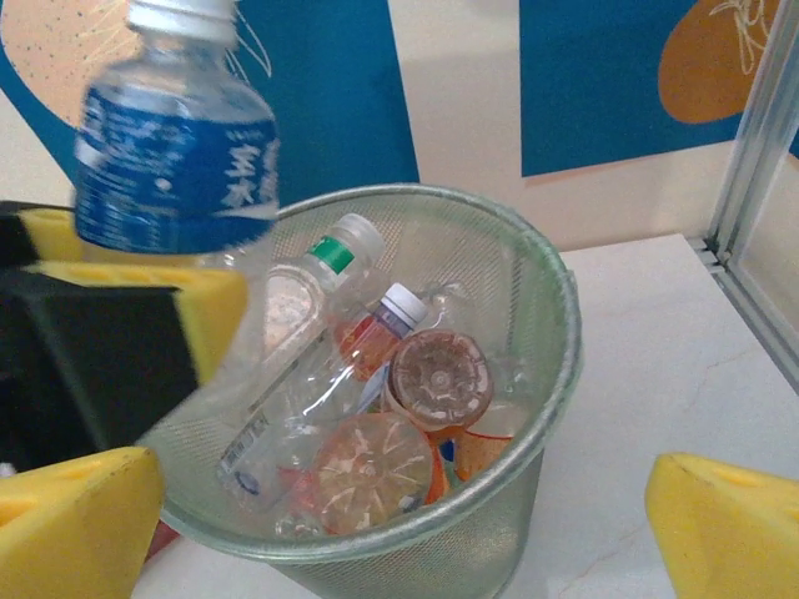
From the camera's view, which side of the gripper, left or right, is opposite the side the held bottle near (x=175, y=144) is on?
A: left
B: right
B
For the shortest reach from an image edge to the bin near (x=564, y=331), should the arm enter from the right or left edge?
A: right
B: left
A
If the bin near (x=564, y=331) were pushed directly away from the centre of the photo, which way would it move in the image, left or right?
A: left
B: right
B
